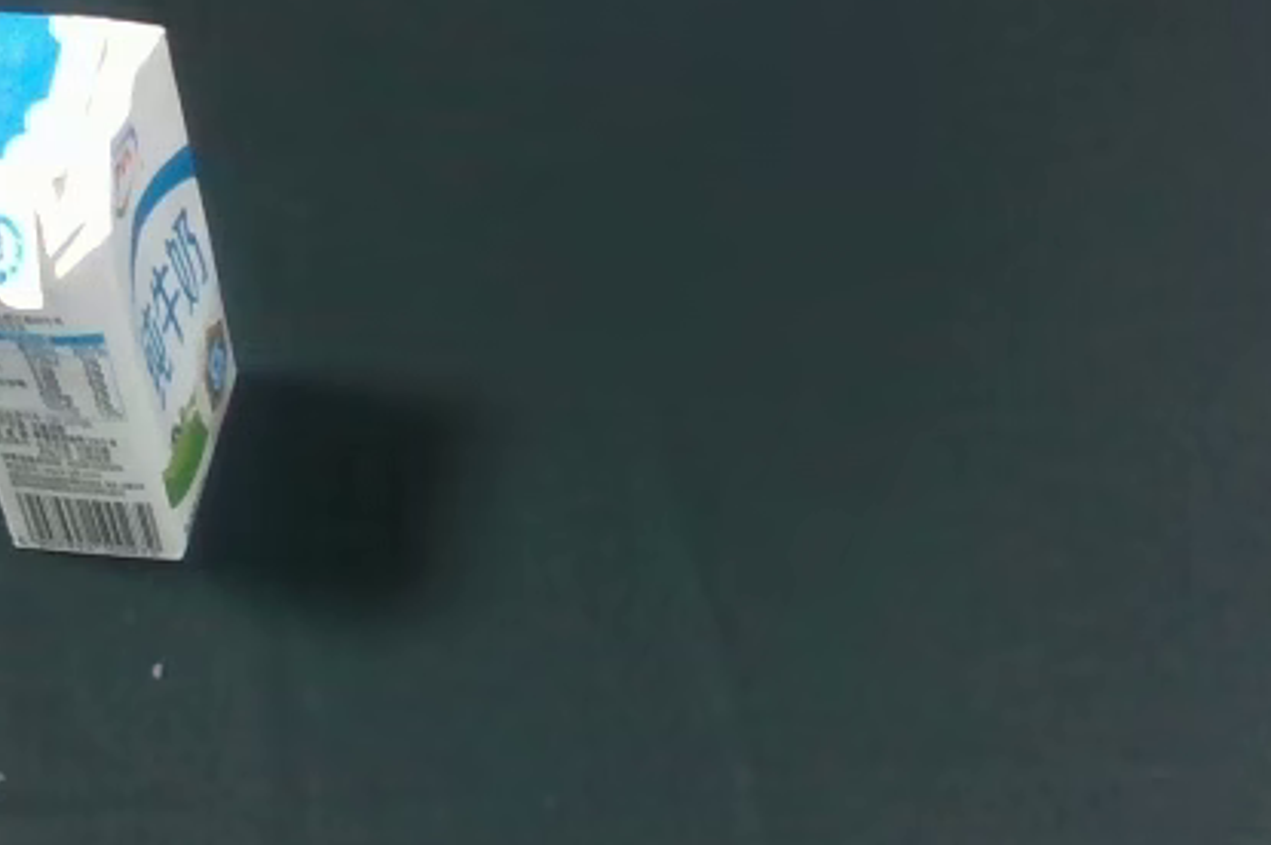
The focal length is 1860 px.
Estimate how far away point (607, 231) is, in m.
0.534
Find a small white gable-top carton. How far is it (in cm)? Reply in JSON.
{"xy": [62, 289], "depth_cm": 37.8}
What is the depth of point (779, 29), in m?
0.599
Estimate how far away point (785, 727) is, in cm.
42.9
